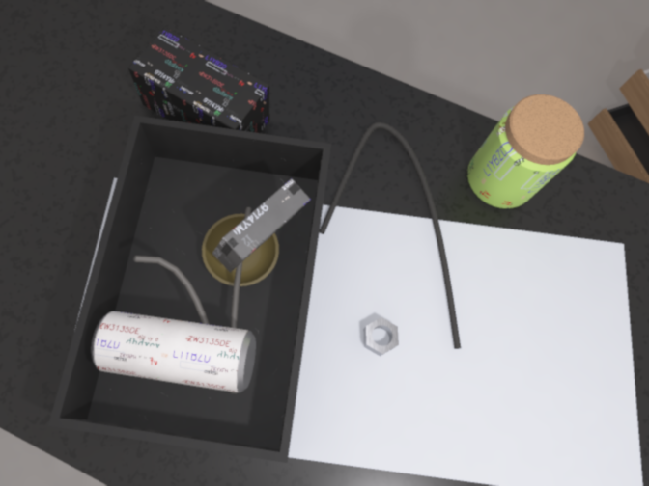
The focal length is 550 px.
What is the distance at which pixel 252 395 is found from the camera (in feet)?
1.738

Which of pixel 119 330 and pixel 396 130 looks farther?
pixel 396 130

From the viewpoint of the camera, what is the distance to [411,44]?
1744 mm

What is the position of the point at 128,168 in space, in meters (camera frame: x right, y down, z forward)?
(-0.191, -0.073, 0.523)

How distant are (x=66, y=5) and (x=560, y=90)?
1508mm

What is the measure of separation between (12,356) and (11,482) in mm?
942

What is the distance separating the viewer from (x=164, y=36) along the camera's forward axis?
579mm

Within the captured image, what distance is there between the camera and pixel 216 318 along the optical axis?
551 millimetres

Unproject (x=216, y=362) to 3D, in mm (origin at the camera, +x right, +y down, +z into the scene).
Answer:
(-88, 98, 443)

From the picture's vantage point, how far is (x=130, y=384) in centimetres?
52.2

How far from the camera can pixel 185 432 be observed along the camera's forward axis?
0.513 m

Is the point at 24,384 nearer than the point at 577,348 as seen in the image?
Yes

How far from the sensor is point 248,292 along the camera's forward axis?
56.3cm

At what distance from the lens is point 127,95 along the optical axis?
2.070 ft

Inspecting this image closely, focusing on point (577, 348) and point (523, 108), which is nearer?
point (523, 108)

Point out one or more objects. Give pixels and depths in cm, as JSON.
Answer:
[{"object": "jar", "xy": [525, 150], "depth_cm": 51.9}, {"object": "box", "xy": [198, 86], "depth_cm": 56.2}, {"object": "nut", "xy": [389, 331], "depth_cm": 55.5}, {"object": "can", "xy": [174, 351], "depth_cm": 44.6}]

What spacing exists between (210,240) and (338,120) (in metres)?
0.213

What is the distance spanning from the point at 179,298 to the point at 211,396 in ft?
0.344
